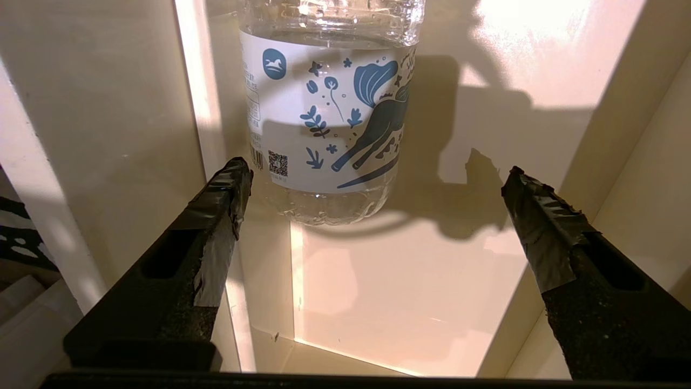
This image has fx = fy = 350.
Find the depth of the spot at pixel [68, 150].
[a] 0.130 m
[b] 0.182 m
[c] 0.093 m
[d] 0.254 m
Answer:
c
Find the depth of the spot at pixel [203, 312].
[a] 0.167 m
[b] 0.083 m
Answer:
b
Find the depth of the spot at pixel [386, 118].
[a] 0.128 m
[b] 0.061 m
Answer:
a
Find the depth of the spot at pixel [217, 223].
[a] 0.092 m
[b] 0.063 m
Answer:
a
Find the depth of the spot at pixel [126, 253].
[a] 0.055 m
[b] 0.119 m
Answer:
b
